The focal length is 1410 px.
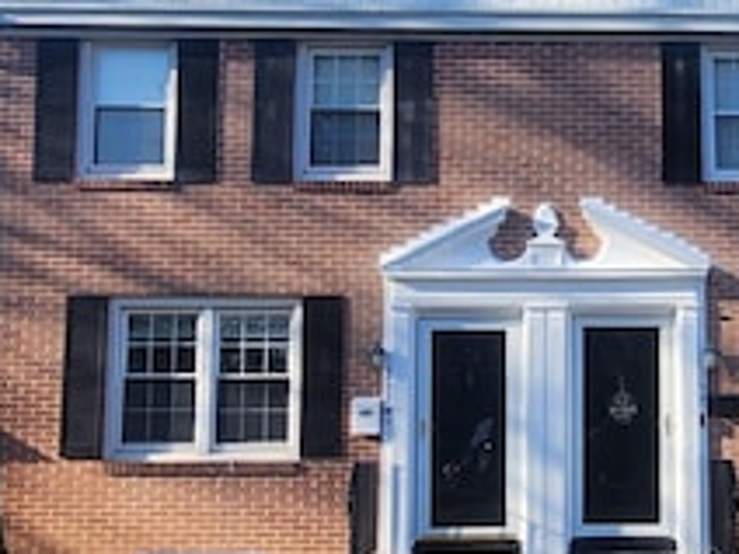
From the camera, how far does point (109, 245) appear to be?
44.1ft

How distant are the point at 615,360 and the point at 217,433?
12.2 feet

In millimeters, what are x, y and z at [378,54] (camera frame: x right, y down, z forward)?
(95, -2153, 13543)

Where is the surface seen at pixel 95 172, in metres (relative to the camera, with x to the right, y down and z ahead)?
(-2.55, -1.00, 13.62)

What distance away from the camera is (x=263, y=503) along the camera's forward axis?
1304 cm

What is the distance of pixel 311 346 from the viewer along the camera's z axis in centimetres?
1309

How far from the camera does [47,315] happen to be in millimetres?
13397

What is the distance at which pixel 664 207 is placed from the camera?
13.0m

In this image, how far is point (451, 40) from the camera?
13.3 metres

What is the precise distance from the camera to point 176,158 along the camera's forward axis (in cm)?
1348

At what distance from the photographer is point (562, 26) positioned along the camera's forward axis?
13187 mm

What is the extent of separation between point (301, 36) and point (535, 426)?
431 centimetres

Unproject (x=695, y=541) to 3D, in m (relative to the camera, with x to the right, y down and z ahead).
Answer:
(2.91, 2.37, 12.40)

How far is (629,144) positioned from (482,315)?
2145 millimetres

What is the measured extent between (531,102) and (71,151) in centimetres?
434

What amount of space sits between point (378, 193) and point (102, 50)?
3.01m

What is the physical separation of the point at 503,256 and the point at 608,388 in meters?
1.56

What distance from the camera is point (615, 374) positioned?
1287cm
